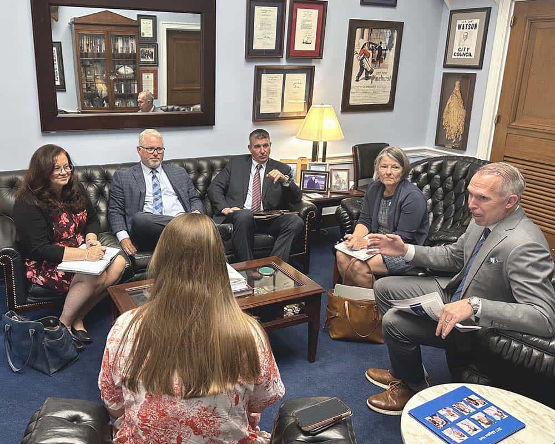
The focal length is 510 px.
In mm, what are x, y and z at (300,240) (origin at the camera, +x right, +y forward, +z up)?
(180, 3984, -141)

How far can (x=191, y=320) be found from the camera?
1.27 metres

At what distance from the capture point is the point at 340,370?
2854 mm

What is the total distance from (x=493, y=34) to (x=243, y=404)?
14.5ft

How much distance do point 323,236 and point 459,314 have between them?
2877mm

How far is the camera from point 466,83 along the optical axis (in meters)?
4.93

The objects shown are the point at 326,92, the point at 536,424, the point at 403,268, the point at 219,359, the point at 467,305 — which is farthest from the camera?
the point at 326,92

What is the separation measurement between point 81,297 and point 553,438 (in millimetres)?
2422

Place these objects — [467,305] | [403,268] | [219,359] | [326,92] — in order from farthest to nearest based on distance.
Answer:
[326,92] > [403,268] > [467,305] > [219,359]

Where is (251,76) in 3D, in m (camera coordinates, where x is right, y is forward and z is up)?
(-0.22, 4.32, 1.23)

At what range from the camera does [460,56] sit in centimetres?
498

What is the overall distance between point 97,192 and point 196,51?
1.35 metres

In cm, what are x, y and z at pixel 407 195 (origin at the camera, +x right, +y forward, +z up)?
(83, 328, 17)

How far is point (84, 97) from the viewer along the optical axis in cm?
372

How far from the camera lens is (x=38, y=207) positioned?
2928 millimetres

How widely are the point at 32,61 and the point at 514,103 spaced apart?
3.95 meters

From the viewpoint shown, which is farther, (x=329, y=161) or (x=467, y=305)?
(x=329, y=161)

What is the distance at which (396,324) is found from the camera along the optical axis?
2426 millimetres

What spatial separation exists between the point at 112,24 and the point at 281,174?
64.3 inches

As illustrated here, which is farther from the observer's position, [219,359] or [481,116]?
[481,116]

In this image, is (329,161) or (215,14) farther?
(329,161)

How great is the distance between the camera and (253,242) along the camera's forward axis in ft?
12.3

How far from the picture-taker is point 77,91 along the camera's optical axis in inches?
145
